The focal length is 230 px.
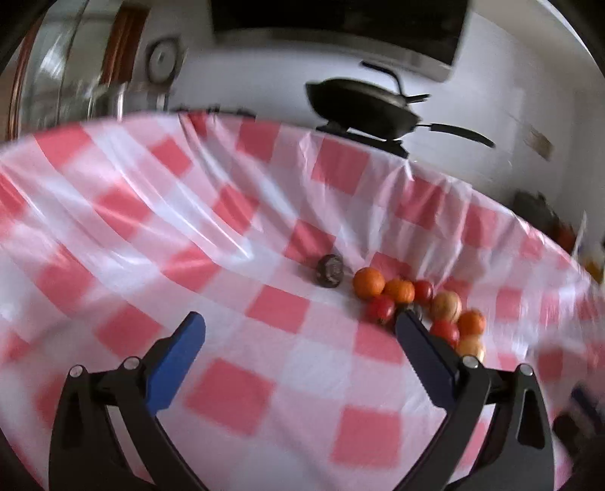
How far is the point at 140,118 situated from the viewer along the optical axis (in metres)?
0.203

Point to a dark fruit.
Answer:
(414, 310)

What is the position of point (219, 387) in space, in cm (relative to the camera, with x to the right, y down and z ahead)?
(-6.3, 10.5, 14.7)

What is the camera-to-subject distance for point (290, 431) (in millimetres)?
129

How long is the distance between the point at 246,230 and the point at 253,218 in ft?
0.057

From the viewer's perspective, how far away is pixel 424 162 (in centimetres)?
71.0

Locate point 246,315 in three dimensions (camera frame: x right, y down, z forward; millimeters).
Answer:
(-55, 65, 217)

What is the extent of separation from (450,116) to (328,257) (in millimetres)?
755

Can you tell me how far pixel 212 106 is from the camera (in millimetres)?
787

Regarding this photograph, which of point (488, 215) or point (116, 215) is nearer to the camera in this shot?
point (116, 215)

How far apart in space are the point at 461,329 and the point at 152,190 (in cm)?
40.2

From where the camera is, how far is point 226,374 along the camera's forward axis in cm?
15.9

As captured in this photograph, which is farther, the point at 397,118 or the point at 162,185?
the point at 397,118

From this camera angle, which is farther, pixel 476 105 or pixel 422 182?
pixel 476 105

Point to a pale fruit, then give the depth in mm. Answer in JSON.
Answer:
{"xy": [471, 347], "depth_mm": 181}

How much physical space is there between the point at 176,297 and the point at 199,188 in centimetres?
13.5

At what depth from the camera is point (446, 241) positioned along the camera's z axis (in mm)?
245

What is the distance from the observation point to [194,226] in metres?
0.251

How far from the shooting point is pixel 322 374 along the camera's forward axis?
178mm
